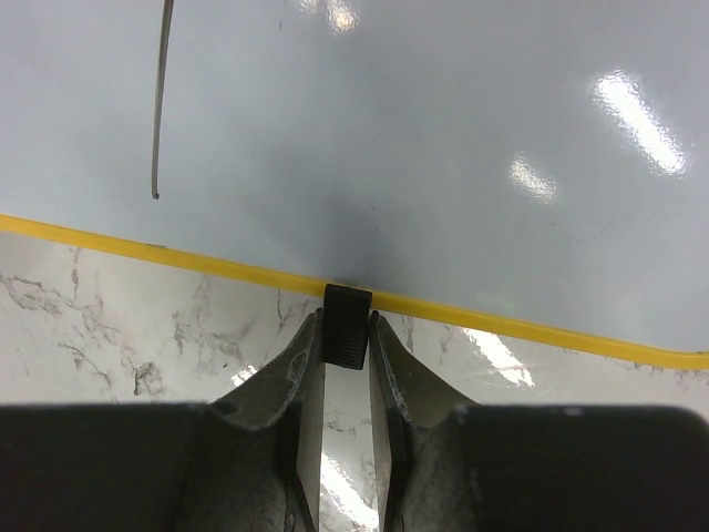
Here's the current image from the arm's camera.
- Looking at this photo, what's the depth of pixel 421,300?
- 152 millimeters.
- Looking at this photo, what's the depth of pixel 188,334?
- 157 millimeters.
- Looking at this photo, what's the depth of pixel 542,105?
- 148 millimeters.
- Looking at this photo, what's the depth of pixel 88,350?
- 159 millimeters.
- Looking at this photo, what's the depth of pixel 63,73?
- 155 millimeters.
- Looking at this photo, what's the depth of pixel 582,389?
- 150 millimeters.
